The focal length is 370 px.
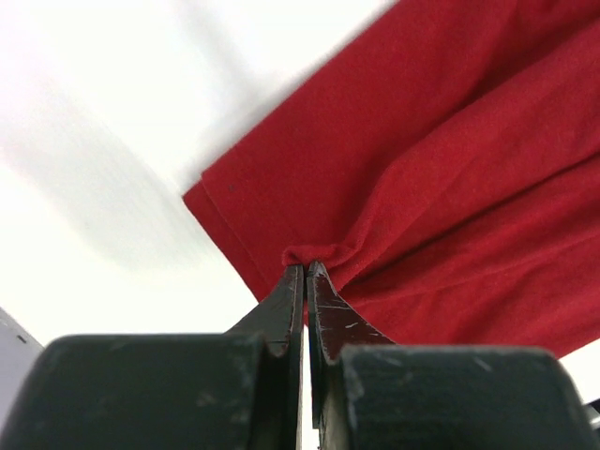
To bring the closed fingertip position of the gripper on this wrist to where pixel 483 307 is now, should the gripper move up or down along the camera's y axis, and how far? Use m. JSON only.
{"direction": "down", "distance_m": 0.033}

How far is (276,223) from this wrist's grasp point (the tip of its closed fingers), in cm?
6.1

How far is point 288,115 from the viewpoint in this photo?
0.19 m

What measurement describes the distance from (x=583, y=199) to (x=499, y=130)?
0.07 m

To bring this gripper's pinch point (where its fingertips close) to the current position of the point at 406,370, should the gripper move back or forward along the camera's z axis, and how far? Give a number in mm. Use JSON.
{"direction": "back", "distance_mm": 117}

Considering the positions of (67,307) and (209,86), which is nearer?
(209,86)

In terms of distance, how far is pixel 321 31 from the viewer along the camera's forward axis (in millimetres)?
180

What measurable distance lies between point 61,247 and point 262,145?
135mm

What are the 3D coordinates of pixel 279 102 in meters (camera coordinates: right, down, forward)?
(-0.013, -0.064, 0.191)

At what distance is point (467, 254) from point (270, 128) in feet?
0.42

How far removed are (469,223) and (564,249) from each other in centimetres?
6.6

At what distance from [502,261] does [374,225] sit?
8.0 cm

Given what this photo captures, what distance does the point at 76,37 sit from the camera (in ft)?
0.58

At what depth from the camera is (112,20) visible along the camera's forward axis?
0.17m

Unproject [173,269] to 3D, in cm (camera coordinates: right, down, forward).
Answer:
(-8.0, 2.7, 22.3)

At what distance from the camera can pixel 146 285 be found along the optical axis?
226mm

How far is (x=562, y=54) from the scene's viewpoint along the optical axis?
17.8cm

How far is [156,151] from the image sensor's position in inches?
7.79

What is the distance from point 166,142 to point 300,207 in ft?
0.26

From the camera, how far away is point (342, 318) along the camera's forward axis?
89 mm

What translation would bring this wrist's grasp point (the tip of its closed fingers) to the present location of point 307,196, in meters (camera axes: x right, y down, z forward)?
(0.000, -0.035, 0.053)

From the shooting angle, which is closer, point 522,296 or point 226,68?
point 226,68

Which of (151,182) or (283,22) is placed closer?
(283,22)

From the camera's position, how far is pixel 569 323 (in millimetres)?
233

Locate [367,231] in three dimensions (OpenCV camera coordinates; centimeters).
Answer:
(3.3, 0.3, 19.4)
